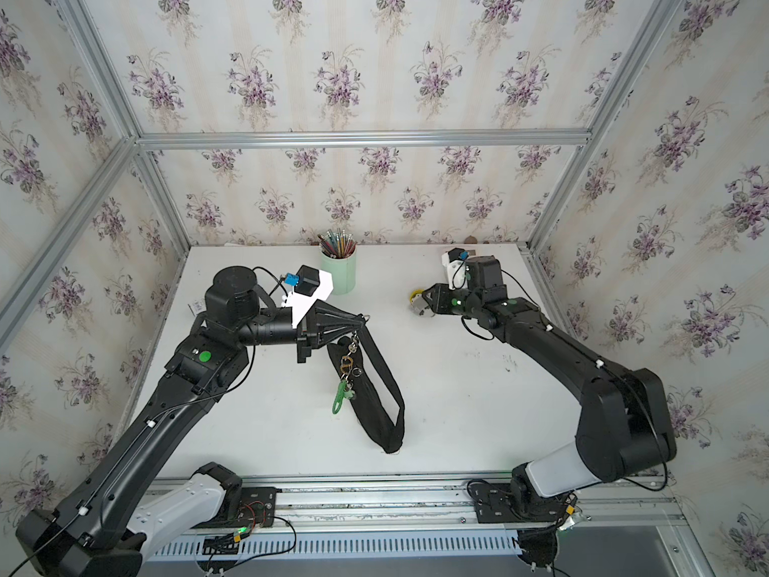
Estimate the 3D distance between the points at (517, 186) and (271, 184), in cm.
74.5
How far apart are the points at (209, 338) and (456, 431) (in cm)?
61.6
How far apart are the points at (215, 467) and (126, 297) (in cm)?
53.1
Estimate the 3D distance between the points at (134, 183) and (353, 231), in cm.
65.3
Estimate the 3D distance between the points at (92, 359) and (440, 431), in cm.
81.2
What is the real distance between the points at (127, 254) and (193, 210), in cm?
27.5
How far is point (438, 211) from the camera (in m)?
1.19
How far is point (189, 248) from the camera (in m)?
1.24
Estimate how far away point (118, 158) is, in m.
0.87
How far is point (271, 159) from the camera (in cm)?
104.8
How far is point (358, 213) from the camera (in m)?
1.19
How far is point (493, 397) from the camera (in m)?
0.91
